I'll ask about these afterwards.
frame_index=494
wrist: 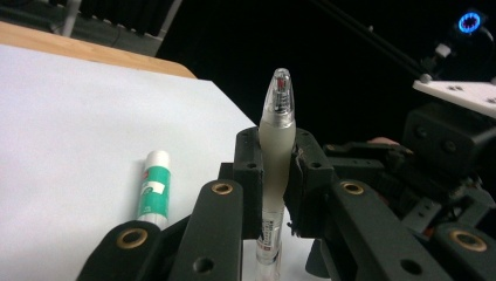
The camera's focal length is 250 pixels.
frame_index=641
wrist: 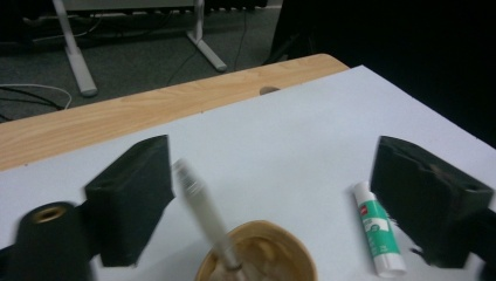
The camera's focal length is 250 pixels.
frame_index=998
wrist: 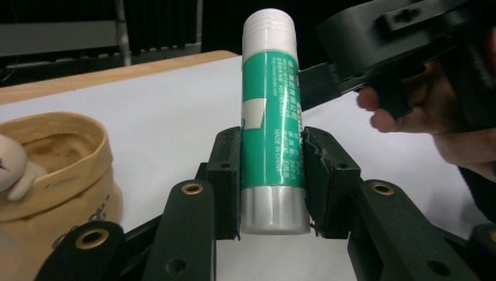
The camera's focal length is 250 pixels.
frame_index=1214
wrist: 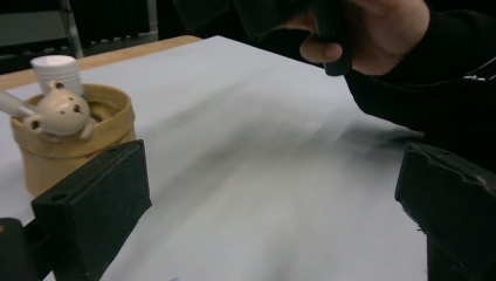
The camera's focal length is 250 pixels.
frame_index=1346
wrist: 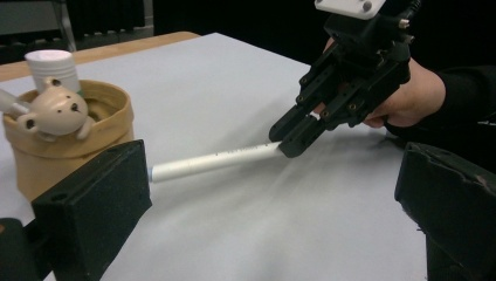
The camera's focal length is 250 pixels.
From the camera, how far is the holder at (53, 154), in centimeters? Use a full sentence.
From the look of it, the holder at (53, 154) is 15.5 cm from the camera.
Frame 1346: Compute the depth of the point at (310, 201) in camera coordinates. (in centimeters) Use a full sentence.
The distance from the camera to the point at (310, 201) is 24.8 cm.
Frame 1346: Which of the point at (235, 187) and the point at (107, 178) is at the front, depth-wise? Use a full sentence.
Of the point at (235, 187) and the point at (107, 178), the one in front from the camera's view is the point at (107, 178).
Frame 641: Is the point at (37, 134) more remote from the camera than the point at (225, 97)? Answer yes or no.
No
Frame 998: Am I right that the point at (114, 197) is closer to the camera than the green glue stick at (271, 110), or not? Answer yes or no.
No
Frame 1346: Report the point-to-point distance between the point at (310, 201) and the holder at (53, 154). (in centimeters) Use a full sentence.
The estimated distance from the holder at (53, 154) to the point at (310, 201) is 21.0 cm.
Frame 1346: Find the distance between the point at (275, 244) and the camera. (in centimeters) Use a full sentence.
The point at (275, 244) is at a depth of 20.5 cm.
